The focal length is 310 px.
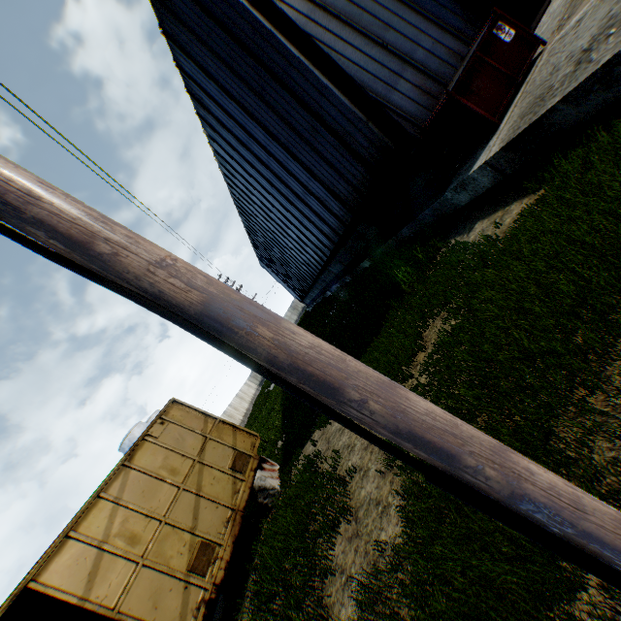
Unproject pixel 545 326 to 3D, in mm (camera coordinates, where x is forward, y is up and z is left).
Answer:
(2943, -152, -2231)

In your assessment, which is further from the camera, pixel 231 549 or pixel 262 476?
pixel 262 476

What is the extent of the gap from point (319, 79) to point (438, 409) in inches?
321

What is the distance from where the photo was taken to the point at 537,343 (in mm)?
2920

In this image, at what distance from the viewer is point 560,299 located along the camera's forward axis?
9.52ft

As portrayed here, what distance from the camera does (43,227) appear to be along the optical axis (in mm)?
1092

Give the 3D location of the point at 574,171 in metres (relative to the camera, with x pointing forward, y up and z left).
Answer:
(3.90, 1.75, -3.32)

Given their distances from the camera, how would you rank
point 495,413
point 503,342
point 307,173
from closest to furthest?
point 495,413 → point 503,342 → point 307,173

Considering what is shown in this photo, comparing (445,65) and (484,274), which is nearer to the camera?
(484,274)

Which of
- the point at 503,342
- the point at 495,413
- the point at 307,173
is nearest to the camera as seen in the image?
the point at 495,413

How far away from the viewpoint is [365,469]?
5.12 meters

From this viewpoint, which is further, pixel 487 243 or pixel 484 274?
pixel 487 243

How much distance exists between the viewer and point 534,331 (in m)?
2.97

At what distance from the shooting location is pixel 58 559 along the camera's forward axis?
589 cm

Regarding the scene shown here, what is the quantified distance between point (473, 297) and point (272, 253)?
102ft

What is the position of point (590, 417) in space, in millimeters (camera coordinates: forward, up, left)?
(2330, -805, -2101)

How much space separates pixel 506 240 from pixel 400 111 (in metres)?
4.87

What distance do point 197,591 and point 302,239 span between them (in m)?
17.1

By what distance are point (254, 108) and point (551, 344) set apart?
11.5m

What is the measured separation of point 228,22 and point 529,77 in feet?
24.1

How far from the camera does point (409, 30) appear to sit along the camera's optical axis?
7.70m

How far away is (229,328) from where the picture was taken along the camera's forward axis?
1120mm

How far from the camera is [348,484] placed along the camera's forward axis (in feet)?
17.6
